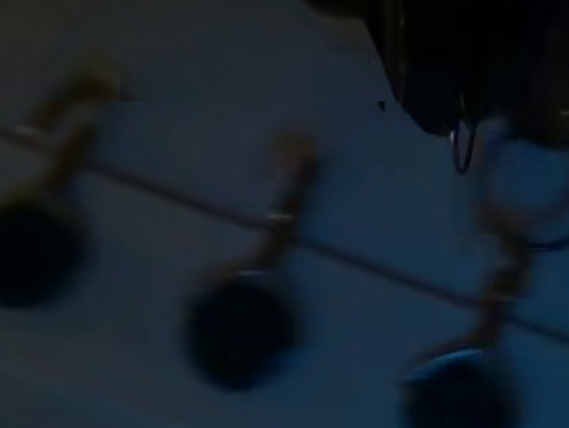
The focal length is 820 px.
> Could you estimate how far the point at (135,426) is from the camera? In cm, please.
16 cm, roughly.
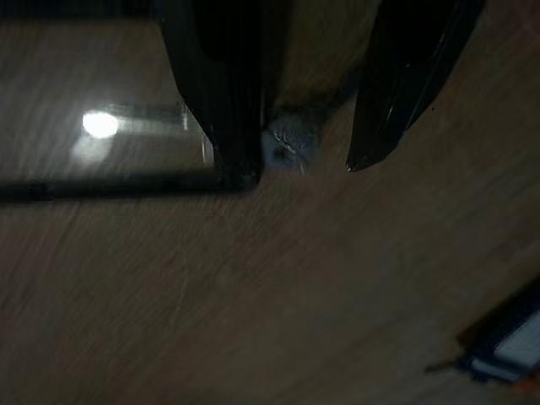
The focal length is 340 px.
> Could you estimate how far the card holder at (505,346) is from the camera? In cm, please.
21 cm, roughly.
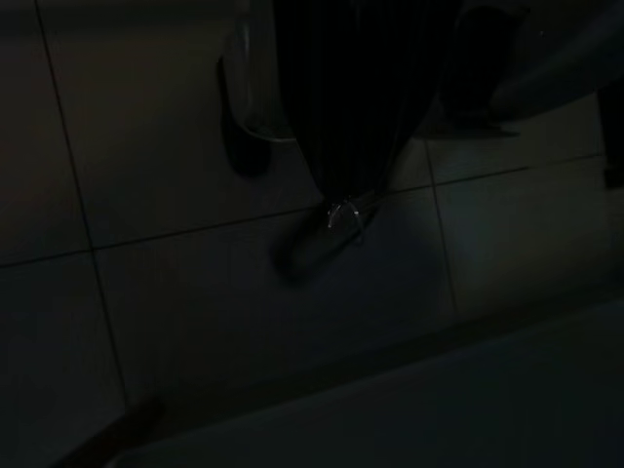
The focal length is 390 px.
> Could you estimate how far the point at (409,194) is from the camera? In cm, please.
72 cm, roughly.
